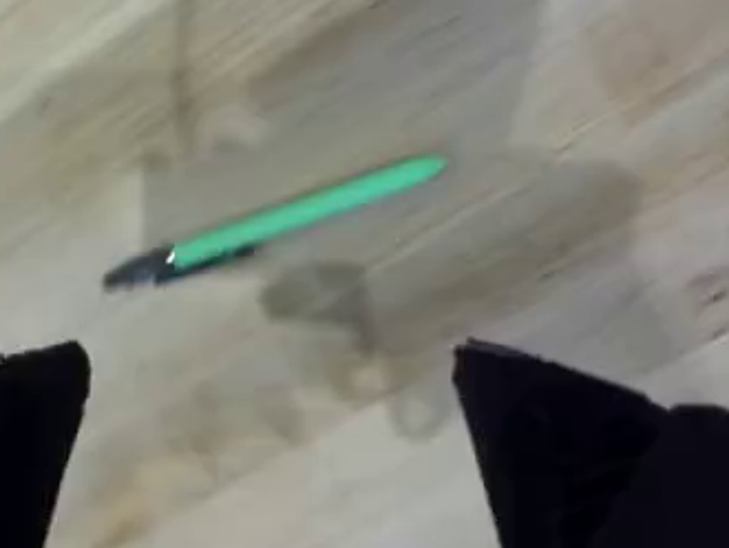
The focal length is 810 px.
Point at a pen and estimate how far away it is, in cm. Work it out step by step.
Position in the image: (288, 219)
Endpoints: (105, 286), (448, 162)
Apparent size = √((448 − 105)² + (286 − 162)²) = 365 px
Actual size ≈ 14.9 cm
Distance = focal length × actual size ÷ apparent size = 810 × 14.9 ÷ 365 = 33.1 cm
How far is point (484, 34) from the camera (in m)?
0.305
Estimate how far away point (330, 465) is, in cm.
35.2
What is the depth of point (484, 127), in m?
0.312
